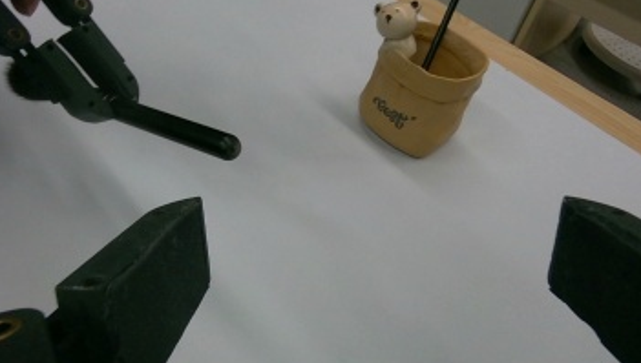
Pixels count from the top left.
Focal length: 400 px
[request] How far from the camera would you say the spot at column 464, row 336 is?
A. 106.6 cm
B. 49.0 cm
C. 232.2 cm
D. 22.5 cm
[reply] D.
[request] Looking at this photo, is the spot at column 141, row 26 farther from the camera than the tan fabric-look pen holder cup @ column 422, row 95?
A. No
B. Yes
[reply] B.
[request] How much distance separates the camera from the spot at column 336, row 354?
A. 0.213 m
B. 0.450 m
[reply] A.
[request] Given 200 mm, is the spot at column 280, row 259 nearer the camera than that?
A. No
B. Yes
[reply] A.
